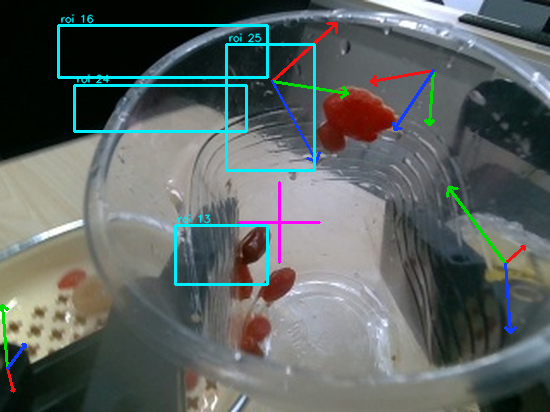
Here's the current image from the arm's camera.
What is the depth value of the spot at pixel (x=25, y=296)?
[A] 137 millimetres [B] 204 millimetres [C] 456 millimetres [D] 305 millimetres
[B]
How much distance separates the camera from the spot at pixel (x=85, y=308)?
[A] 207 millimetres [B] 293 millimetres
[A]
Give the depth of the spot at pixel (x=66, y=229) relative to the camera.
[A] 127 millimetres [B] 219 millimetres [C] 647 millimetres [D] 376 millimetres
[B]
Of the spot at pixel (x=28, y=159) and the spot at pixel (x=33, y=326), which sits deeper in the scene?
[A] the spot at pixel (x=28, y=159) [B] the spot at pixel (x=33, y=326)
[A]
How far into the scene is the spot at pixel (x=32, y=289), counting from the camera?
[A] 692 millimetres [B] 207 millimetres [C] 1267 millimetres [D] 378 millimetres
[B]
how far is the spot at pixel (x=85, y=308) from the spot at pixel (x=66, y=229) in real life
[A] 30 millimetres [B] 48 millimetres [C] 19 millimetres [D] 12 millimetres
[B]
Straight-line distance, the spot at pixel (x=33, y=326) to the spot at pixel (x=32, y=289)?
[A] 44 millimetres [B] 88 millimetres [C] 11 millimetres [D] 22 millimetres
[D]
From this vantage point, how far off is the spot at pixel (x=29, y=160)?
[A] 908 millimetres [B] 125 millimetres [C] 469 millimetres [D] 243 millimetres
[C]
